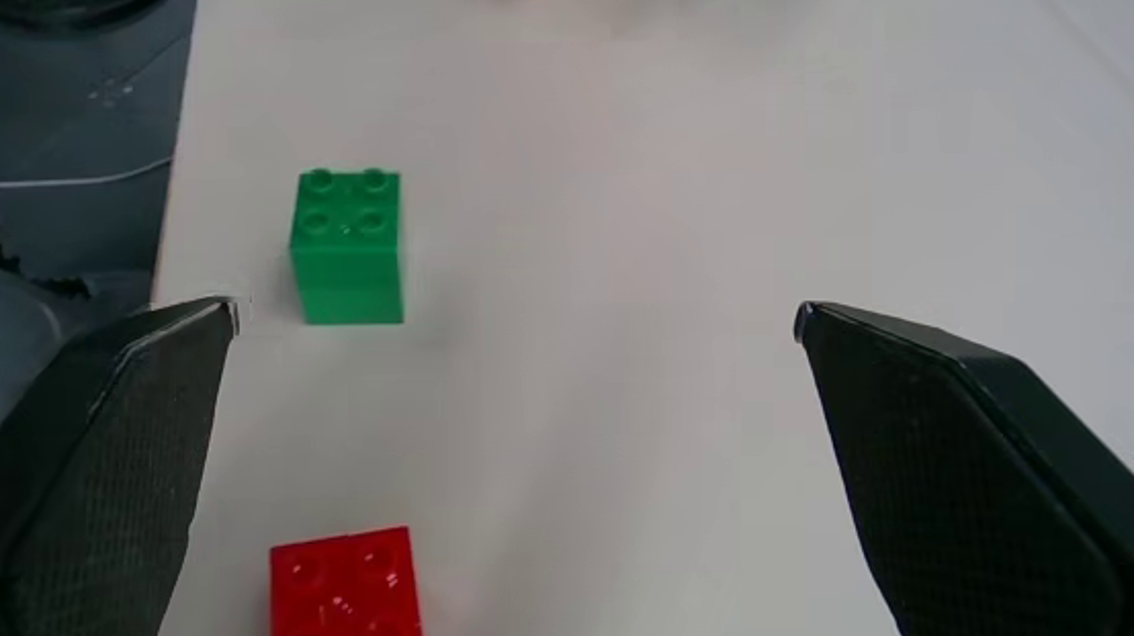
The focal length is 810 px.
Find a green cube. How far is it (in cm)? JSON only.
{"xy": [344, 240], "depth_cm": 22.5}
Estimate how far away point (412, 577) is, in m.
0.17
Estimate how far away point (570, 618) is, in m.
0.20
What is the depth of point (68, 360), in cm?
7.2
